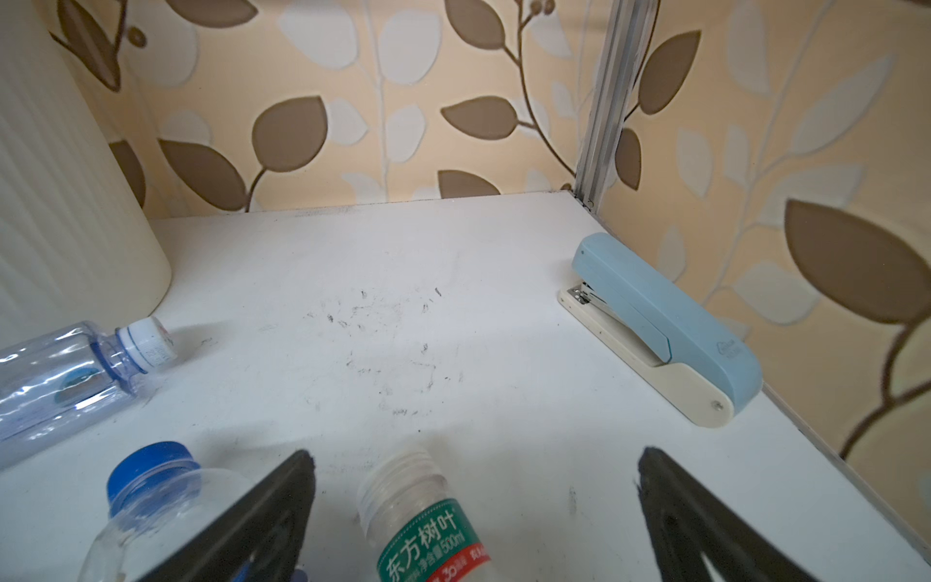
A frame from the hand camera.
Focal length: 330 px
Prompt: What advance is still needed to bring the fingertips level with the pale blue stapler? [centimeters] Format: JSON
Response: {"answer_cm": 11.9}

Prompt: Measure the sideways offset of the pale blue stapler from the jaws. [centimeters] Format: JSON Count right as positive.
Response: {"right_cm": 13.7}

